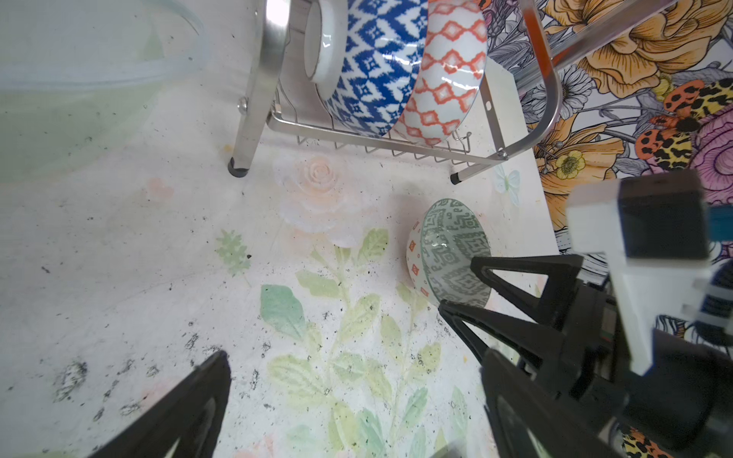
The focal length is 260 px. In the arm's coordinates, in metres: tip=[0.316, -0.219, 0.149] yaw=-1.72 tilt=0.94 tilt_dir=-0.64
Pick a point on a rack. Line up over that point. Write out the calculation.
Rack: pixel (260, 108)
Going straight down, the gripper lands at: (259, 340)
Error right in the picture ≈ -0.037 m
Error up in the picture ≈ 0.123 m
Picture right, in the arm's axes = (cos(yaw), sin(yaw)) = (cos(-1.72), sin(-1.72)) = (-0.149, -0.989)
Picture up, in the arm's axes = (-sin(yaw), cos(yaw)) = (0.989, -0.149)
Move = error right · picture right + error up · picture up = -0.037 · (-0.149, -0.989) + 0.123 · (0.989, -0.149) = (0.127, 0.018) m
Target = tip + move = (0.316, -0.219) + (0.127, 0.018) = (0.443, -0.201) m
Length of the move = √(0.127² + 0.018²) = 0.128 m
Lined up before the move (within 0.02 m)? 0.128 ≥ 0.02, so no
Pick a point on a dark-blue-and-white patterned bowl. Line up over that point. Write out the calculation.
Dark-blue-and-white patterned bowl: pixel (388, 24)
Going straight down, the gripper lands at: (259, 340)
Error right in the picture ≈ 0.018 m
Error up in the picture ≈ 0.169 m
Picture right, in the arm's axes = (cos(yaw), sin(yaw)) = (cos(-1.72), sin(-1.72)) = (-0.149, -0.989)
Picture up, in the arm's axes = (-sin(yaw), cos(yaw)) = (0.989, -0.149)
Move = error right · picture right + error up · picture up = 0.018 · (-0.149, -0.989) + 0.169 · (0.989, -0.149) = (0.164, -0.043) m
Target = tip + move = (0.316, -0.219) + (0.164, -0.043) = (0.480, -0.262) m
Length of the move = √(0.164² + (-0.043)²) = 0.170 m
Lined up before the move (within 0.02 m)? 0.170 ≥ 0.02, so no
